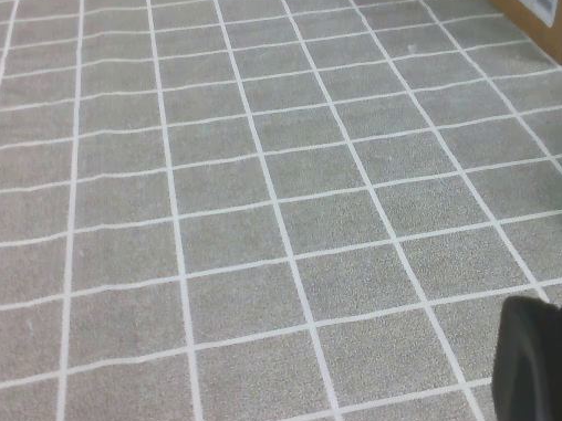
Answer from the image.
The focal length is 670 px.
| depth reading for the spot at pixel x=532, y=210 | 31.1 cm |
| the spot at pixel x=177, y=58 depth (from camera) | 43.3 cm |
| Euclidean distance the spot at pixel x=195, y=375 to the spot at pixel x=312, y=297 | 5.8 cm |
